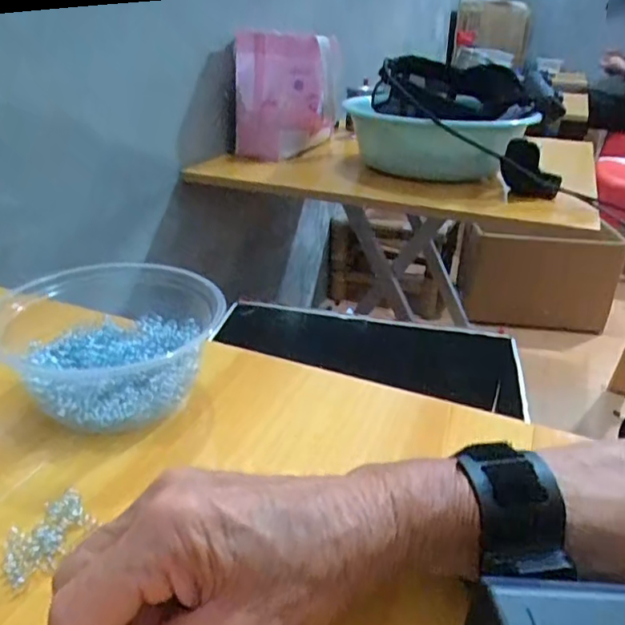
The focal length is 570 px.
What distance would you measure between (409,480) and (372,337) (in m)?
0.57

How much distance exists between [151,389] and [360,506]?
16.6 centimetres

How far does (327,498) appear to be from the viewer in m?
0.21

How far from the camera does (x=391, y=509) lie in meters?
0.21

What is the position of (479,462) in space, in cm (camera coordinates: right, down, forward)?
(7.0, 6.3, 23.9)

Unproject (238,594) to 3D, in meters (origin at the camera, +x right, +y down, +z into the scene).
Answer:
(-0.024, 0.092, 0.186)

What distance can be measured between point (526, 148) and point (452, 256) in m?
0.87

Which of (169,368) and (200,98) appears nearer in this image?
(169,368)

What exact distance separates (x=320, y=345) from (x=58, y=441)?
1.758ft

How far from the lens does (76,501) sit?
0.28 meters

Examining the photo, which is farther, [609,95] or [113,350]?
[609,95]

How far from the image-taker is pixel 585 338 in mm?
1450

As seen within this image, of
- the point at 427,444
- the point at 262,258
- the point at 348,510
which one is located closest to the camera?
the point at 348,510

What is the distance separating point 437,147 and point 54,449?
678 mm

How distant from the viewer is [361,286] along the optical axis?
160.8cm

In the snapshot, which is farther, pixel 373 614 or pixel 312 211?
pixel 312 211

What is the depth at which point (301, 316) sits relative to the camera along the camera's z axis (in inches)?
31.06

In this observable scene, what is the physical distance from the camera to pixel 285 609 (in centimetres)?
18.9

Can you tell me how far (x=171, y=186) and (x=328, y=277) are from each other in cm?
77.4

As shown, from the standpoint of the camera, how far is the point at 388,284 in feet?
5.21

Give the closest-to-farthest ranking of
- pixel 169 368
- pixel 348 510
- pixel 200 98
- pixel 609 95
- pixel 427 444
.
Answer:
pixel 348 510 < pixel 169 368 < pixel 427 444 < pixel 200 98 < pixel 609 95

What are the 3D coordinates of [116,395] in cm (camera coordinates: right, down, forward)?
(-11.2, 4.8, 32.5)

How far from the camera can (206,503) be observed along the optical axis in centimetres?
19.2
